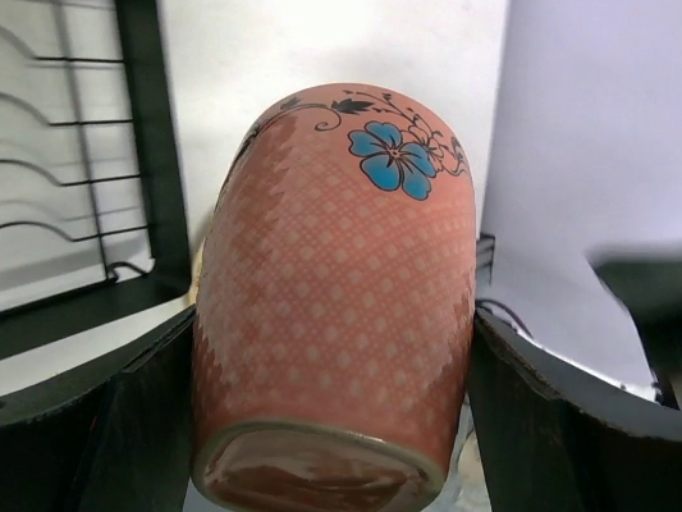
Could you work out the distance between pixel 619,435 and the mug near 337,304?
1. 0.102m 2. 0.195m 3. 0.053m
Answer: 3
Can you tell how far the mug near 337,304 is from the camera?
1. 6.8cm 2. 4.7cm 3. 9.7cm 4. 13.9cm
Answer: 3
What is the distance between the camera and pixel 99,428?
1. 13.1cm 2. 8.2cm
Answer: 2
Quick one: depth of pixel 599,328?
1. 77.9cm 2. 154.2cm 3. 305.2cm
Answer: 1
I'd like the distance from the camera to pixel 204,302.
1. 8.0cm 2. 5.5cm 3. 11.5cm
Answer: 3
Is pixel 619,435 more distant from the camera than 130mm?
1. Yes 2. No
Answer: 2
